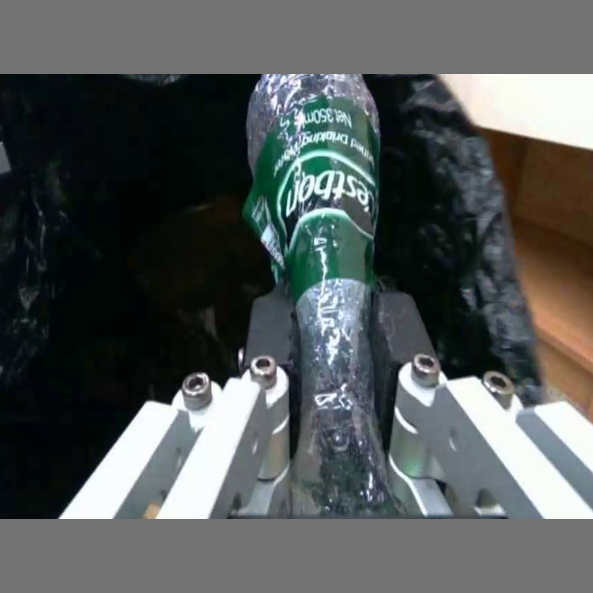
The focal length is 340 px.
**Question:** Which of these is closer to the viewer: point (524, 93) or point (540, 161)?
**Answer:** point (524, 93)

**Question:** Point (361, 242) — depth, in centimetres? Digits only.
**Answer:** 12.1

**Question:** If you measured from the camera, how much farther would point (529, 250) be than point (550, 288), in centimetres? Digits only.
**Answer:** 11.0

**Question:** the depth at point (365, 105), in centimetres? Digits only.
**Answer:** 13.7

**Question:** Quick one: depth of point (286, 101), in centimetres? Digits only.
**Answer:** 13.5

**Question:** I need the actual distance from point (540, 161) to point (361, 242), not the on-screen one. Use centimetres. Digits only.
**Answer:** 86.4

